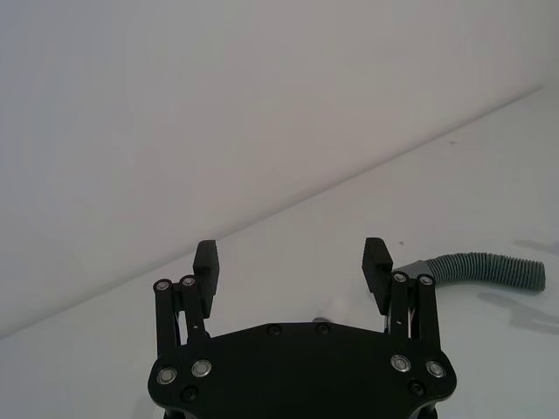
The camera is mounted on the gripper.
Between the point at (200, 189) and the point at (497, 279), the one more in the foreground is the point at (497, 279).
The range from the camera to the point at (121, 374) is 25.5 cm.
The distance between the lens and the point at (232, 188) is 39.8 cm.
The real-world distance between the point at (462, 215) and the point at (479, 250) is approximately 6.2 cm.
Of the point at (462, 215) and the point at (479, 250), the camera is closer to the point at (479, 250).
